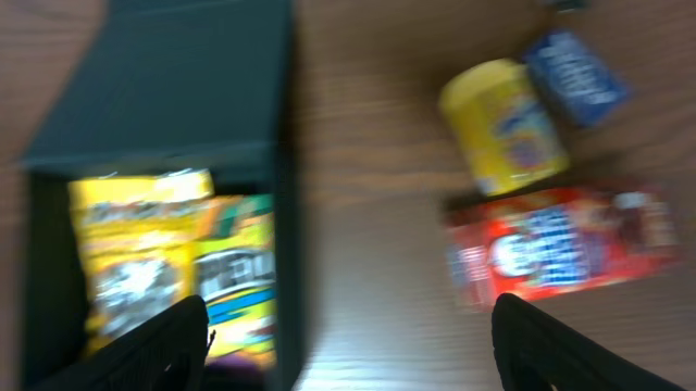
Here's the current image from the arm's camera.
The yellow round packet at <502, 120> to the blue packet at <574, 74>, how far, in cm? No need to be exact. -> 8
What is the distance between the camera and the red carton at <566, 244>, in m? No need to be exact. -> 0.25
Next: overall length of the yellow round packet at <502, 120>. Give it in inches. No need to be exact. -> 4
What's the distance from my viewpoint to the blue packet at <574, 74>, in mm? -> 275
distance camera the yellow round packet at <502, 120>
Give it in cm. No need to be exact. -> 25
